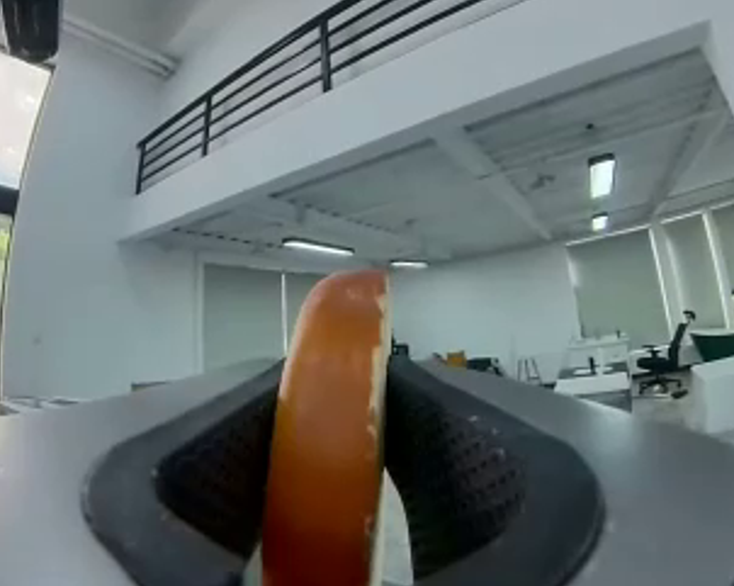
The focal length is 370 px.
| point <387, 168> depth (from camera) | 2.79 m |
| point <360, 246> z-depth | 5.28 m |
| point <69, 261> depth estimate | 3.21 m |
| point <47, 205> depth (from camera) | 2.98 m |
| point <47, 205> → point <387, 57> length | 3.70 m |
